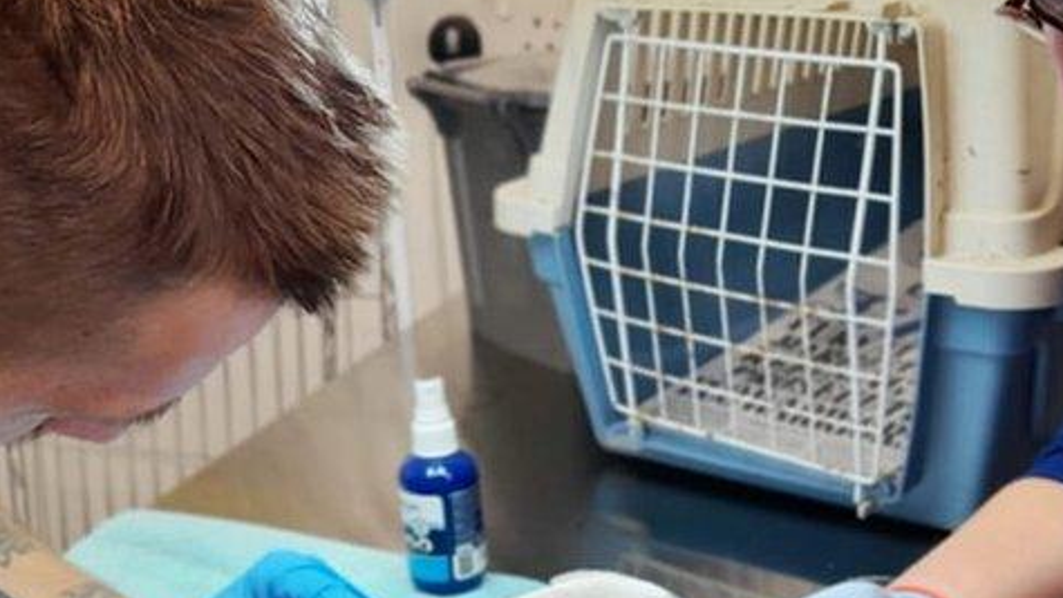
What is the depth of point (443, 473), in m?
1.15
